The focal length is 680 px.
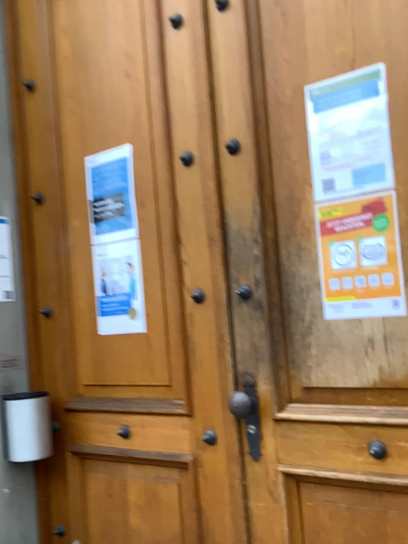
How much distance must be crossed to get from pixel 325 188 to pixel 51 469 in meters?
1.42

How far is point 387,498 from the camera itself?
64.3 inches

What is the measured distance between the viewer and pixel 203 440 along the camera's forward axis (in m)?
1.98

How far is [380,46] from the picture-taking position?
1647 millimetres

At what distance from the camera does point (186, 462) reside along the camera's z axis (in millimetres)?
2017

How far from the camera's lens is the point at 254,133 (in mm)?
1874

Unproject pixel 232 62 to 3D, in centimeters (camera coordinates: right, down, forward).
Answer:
(8, -58, 188)

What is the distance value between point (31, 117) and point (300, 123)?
1118 mm

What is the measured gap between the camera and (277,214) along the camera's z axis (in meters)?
1.81

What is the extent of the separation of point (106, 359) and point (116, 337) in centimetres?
10

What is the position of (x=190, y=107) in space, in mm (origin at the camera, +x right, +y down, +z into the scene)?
(-40, -478, 1988)

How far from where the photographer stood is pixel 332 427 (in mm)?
1715

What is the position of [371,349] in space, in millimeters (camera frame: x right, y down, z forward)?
(409, 191, 1671)

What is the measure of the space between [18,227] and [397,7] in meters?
1.48

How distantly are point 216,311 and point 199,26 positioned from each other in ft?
2.71

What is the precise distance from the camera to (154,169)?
6.88ft

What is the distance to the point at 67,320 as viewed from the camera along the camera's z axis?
236 cm
